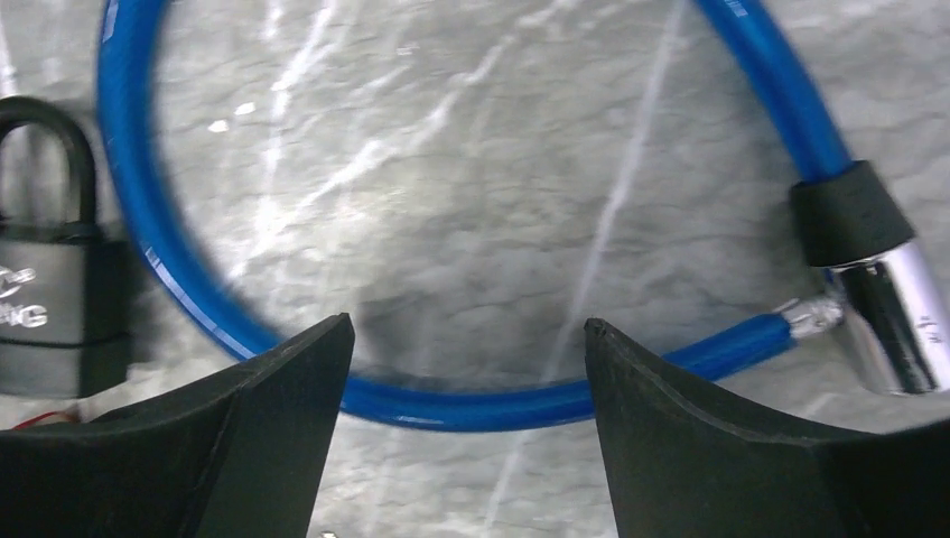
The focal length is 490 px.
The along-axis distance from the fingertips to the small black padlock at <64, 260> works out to 1.0 centimeters.
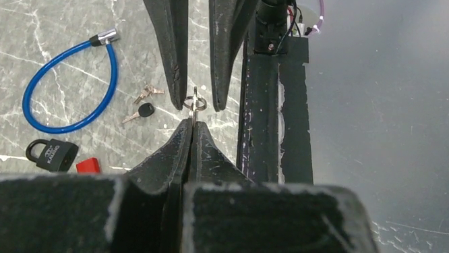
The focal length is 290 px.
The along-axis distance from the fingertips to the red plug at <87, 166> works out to 12.8 centimeters.
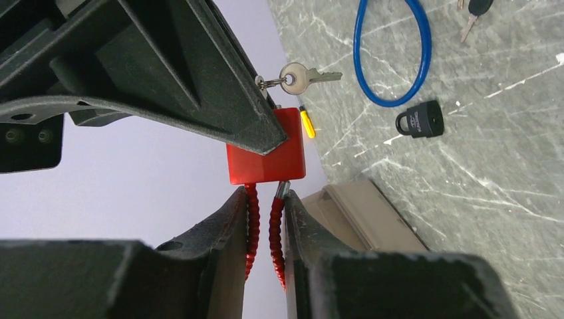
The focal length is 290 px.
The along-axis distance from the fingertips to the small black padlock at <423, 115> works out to 25.8 centimeters.
